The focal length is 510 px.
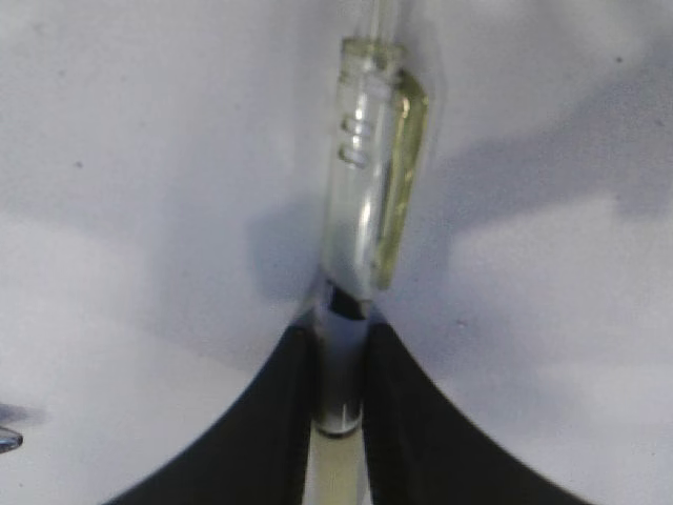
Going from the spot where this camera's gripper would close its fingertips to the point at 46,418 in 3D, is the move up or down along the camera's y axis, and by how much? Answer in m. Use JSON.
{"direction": "down", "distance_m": 0.020}

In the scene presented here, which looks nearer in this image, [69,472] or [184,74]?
[184,74]

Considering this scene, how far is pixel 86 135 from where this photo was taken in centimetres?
9.5

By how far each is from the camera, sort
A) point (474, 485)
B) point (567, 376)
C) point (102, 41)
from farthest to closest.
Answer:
point (567, 376) → point (102, 41) → point (474, 485)

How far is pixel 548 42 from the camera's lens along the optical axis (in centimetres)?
8.8

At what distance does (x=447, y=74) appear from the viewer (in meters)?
0.091

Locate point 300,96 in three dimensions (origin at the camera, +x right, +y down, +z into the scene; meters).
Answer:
(-0.007, -0.024, 0.092)

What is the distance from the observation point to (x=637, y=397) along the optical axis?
0.127 meters

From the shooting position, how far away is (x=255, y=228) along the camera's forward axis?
104 mm

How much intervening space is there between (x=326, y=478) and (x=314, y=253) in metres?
0.059

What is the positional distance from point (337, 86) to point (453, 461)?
6.2cm

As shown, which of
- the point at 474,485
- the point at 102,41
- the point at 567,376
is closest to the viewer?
the point at 474,485

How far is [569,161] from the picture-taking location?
0.323 feet

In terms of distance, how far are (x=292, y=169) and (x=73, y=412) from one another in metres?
0.085

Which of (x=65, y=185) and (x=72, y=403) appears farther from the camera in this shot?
(x=72, y=403)

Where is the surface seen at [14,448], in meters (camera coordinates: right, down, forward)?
(-0.080, 0.053, 0.128)

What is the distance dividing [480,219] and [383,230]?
0.020 m

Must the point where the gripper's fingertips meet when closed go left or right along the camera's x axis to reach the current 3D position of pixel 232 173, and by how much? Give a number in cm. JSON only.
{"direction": "left", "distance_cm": 1.9}

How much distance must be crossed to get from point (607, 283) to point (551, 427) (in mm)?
44

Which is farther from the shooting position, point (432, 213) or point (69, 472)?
point (69, 472)

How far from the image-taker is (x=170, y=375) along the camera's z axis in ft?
0.401

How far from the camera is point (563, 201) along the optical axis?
10.2 cm

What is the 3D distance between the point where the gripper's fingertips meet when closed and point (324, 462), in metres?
0.029

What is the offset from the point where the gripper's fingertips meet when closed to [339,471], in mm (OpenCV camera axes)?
(1, 32, 4)

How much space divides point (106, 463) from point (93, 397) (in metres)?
0.024

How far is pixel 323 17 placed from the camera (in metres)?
0.086

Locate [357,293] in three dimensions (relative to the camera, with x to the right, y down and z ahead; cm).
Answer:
(0.4, 1.2, 10.2)
